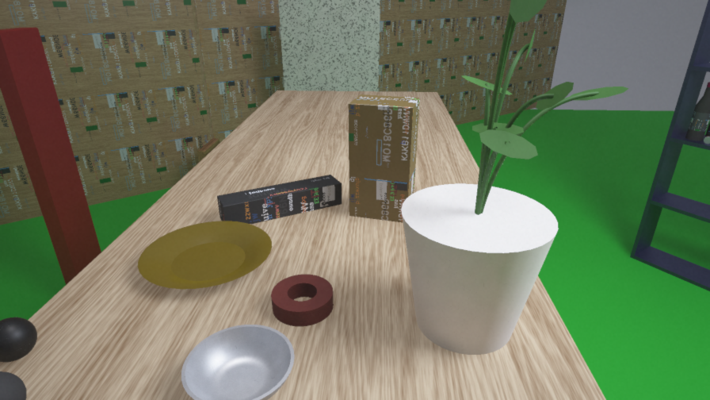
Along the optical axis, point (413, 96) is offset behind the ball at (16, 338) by one hundred seven centimetres.
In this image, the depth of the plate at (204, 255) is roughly fifty-seven centimetres.
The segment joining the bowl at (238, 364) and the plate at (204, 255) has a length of twenty-one centimetres.
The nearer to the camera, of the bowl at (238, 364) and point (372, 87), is the bowl at (238, 364).
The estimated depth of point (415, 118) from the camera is sixty-two centimetres.
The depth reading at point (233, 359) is forty-one centimetres.
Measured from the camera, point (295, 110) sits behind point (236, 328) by eighty-eight centimetres.
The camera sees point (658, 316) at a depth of one hundred seventy-five centimetres.
